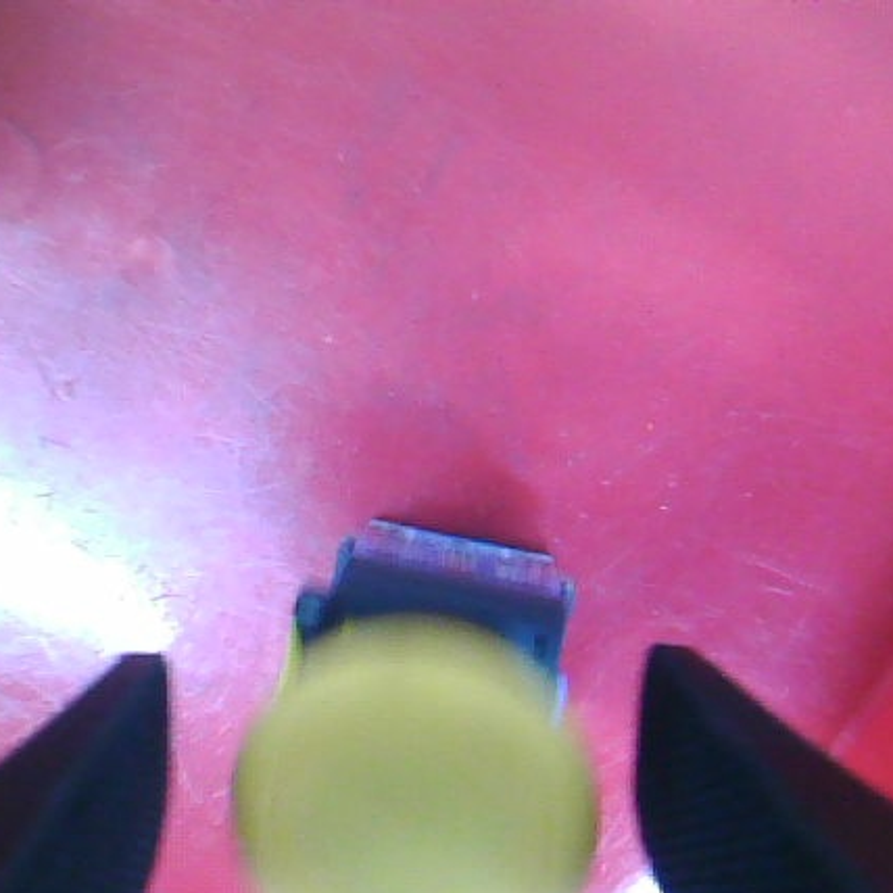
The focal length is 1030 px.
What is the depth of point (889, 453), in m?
0.175
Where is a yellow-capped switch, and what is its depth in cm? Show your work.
Pixel: (418, 793)
Opposite edges: (257, 718), (599, 804)
Size in the image = √((599 - 257)² + (804 - 718)²) = 353 px
Real size ≈ 3.8 cm
Distance from the camera = focal length · real size / size in the image = 1030 · 3.8 / 353 = 11.1 cm
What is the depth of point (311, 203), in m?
0.175
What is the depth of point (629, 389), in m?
0.176
